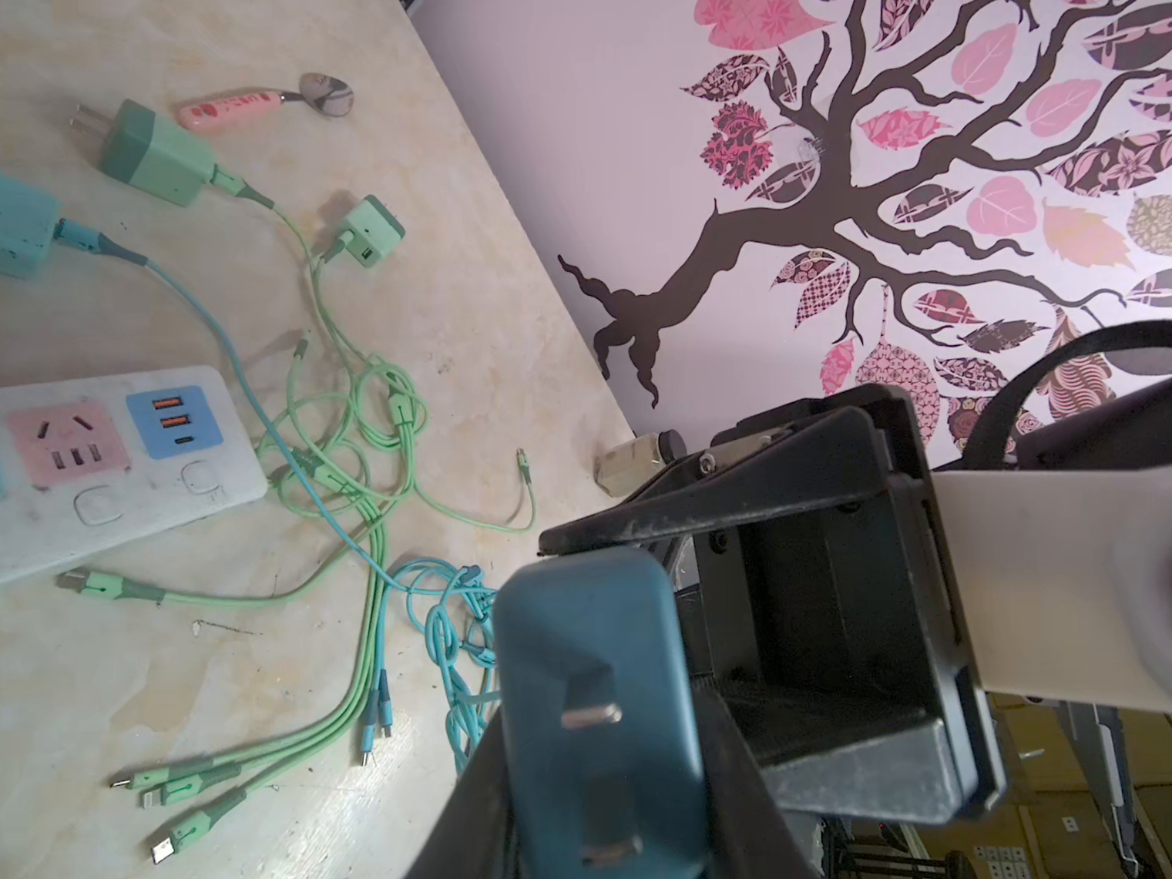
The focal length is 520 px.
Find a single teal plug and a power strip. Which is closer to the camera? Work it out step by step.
Single teal plug: at (595, 689), depth ≈ 7.2 cm
Power strip: at (31, 555), depth ≈ 21.6 cm
Comparison: 7.2 < 21.6
Closer to the camera: single teal plug
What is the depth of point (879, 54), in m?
0.573
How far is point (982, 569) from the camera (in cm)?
12.5
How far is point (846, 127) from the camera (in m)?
0.609
